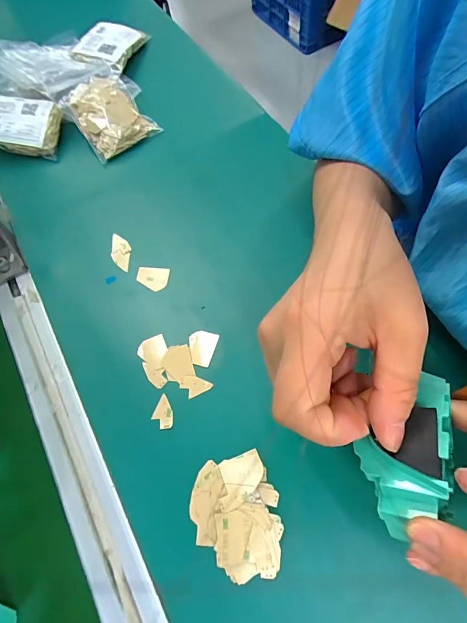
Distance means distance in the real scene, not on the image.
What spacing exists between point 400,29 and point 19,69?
396mm

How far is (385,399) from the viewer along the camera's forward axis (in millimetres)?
162

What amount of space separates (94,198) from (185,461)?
0.287m

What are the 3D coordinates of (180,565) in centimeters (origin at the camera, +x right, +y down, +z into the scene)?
(-3.5, 16.7, 25.1)

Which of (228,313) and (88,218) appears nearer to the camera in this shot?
(228,313)

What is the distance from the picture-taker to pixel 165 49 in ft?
1.599

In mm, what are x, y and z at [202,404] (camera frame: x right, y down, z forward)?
(-24, 72, 298)

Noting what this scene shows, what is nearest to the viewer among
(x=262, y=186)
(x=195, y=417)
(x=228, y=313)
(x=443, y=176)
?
(x=443, y=176)

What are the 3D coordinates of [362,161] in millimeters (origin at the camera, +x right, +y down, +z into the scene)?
(87, -101, 256)

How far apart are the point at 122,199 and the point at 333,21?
1268 mm

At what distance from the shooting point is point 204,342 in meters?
0.319

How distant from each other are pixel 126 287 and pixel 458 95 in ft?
0.914

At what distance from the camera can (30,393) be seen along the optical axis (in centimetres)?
31.1

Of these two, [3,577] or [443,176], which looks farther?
[3,577]

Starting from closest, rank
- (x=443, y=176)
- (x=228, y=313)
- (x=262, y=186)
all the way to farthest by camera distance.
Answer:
(x=443, y=176)
(x=228, y=313)
(x=262, y=186)

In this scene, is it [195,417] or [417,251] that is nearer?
[417,251]

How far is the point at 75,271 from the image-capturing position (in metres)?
0.367

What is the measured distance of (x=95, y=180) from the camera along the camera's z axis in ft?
1.355

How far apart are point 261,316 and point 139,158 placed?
23.1 centimetres

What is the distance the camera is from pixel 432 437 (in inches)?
6.63

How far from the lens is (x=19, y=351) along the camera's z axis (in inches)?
13.01

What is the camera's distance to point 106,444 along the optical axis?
28.8cm
